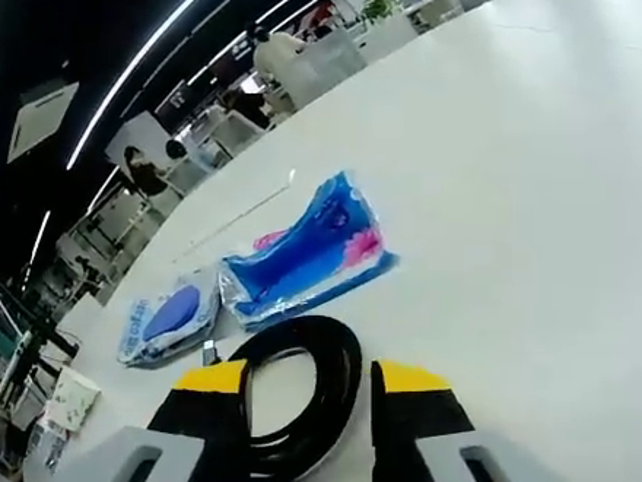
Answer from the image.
Query: Is it the blue plastic packet at (308, 256) or the white tabletop at (552, 176) that's farther from the camera? Answer in JSON.
Result: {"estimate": "blue plastic packet"}
Query: Is the point at (492, 389) at less than 0.1 feet from the camera? Answer in JSON.
Result: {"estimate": false}
Query: Given the point at (165, 193) and the point at (375, 104), return the one closer to the camera. Answer in JSON.
Result: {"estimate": "point at (375, 104)"}
Query: Please compute the straight-line distance between the blue plastic packet at (308, 256) and the point at (121, 62). (Unit: feet) Answer in JSON.
Result: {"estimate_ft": 14.7}
